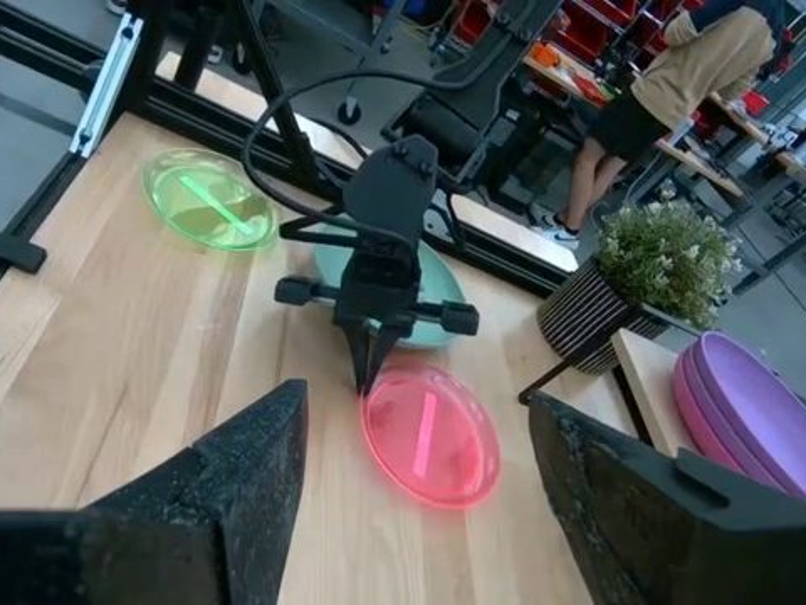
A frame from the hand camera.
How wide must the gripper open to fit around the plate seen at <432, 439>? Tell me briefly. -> The estimated width of the plate seen at <432, 439> is 0.15 metres.
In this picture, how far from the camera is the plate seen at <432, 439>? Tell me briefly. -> Along the camera's viewing axis, the plate seen at <432, 439> is 0.52 metres out.
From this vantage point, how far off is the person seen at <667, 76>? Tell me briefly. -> From the viewpoint of this photo, the person seen at <667, 76> is 2.56 metres away.
